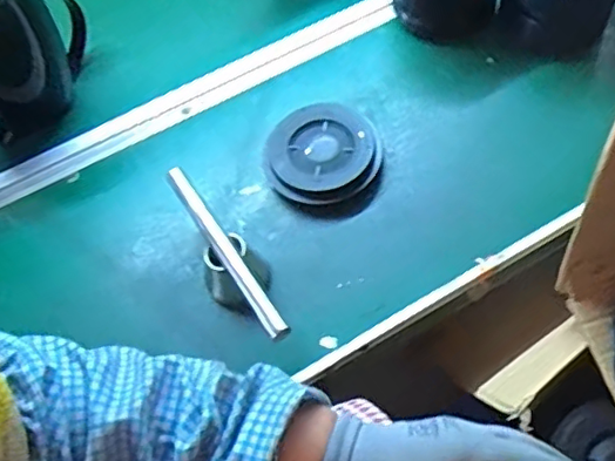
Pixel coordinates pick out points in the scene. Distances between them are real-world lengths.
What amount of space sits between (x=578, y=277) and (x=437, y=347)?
226 mm

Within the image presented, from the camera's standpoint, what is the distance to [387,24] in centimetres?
80.1

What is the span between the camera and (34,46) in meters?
0.753

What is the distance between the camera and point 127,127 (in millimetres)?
753

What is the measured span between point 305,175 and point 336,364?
0.197 m

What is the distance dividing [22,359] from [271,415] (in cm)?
14.3

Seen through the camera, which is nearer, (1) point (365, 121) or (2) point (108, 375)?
(2) point (108, 375)

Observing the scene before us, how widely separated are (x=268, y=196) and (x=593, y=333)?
35.1 cm

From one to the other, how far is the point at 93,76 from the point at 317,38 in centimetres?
31.8

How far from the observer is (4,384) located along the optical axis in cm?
37.8

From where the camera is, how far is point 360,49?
77.4 cm

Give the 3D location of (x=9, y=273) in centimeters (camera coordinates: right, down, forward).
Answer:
(-30.0, 4.4, 70.5)

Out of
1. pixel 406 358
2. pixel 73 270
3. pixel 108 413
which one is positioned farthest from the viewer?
pixel 406 358

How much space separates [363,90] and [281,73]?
0.103 metres

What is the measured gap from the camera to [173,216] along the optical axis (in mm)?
693

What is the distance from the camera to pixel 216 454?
0.373m

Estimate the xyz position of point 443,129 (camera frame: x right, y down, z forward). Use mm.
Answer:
(149, -111, 709)

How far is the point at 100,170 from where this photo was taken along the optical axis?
0.747m

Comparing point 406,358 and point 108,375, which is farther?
point 406,358

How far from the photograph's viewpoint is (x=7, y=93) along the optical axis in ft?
2.468

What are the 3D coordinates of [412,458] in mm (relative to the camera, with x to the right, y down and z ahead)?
(61, 131, 377)

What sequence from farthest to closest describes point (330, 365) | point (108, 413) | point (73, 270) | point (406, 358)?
point (406, 358) → point (73, 270) → point (330, 365) → point (108, 413)

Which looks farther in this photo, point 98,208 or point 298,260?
point 98,208
